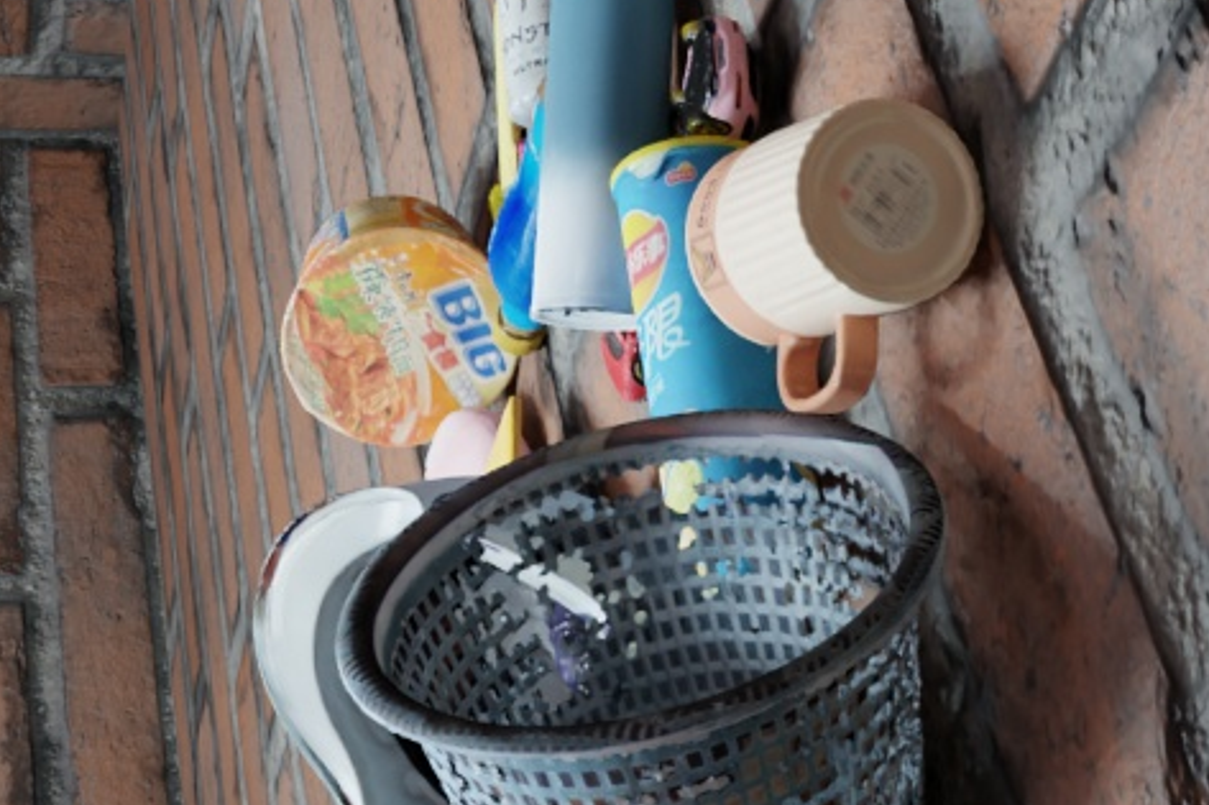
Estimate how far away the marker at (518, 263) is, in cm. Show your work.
Edges: (518, 173), (527, 351)
Actual size across the view ~ 11.1 cm
Apparent size = sqrt((527 - 518)**2 + (351 - 173)**2) = 178 px
Focal length ~ 2350 px
Depth = focal length * actual size / apparent size = 2350 * 11.1 / 178 = 146.5 cm
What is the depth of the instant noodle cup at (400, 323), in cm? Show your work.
Edges: (400, 197), (400, 447)
Actual size across the view ~ 16.3 cm
Apparent size = 447 - 197 = 250 px
Depth = focal length * actual size / apparent size = 2350 * 16.3 / 250 = 153.2 cm
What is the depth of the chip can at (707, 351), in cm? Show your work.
Edges: (658, 141), (710, 509)
Actual size across the view ~ 16.4 cm
Apparent size = sqrt((710 - 658)**2 + (509 - 141)**2) = 372 px
Depth = focal length * actual size / apparent size = 2350 * 16.4 / 372 = 103.6 cm
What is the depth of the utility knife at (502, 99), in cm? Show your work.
Edges: (496, 13), (504, 196)
Actual size across the view ~ 11.6 cm
Apparent size = sqrt((504 - 496)**2 + (196 - 13)**2) = 183 px
Depth = focal length * actual size / apparent size = 2350 * 11.6 / 183 = 149.0 cm
